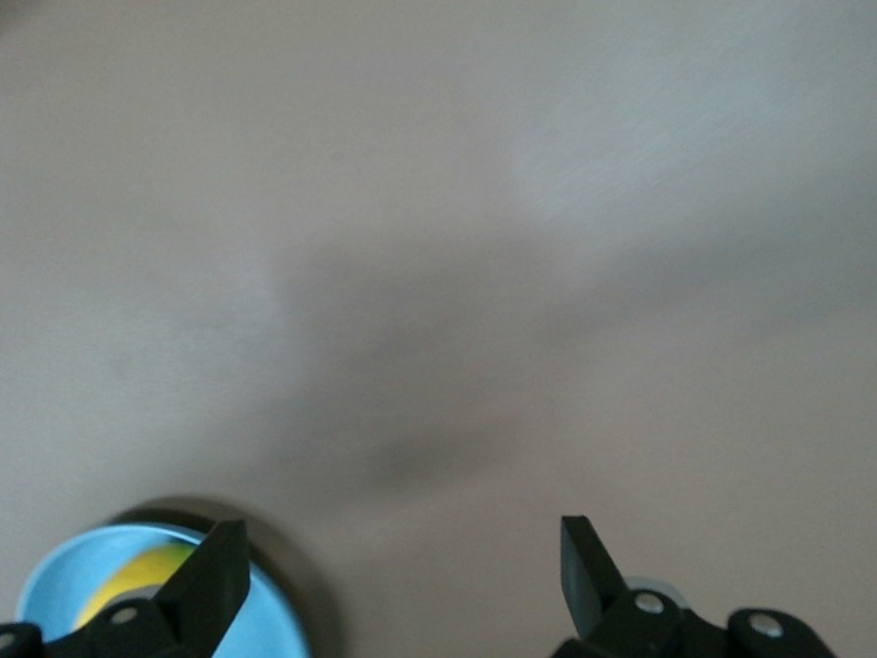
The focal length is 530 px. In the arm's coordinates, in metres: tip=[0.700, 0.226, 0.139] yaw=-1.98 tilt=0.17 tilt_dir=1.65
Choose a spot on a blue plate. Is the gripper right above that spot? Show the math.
Blue plate: at (62, 583)
Spot straight below the gripper: (458, 387)
Error right in the picture ~ -0.242 m
Error up in the picture ~ -0.123 m
Picture right, in the arm's axes = (cos(yaw), sin(yaw)) = (cos(-1.98), sin(-1.98)) = (-0.398, -0.917)
Picture up, in the arm's axes = (-sin(yaw), cos(yaw)) = (0.917, -0.398)
Move = error right * picture right + error up * picture up = -0.242 * (-0.398, -0.917) + (-0.123) * (0.917, -0.398) = (-0.016, 0.271) m
Target = tip + move = (0.700, 0.226) + (-0.016, 0.271) = (0.684, 0.497) m
Distance to move = sqrt((-0.016)**2 + 0.271**2) = 0.271 m
Lined up (within 0.02 m)? 0.271 >= 0.02, so no
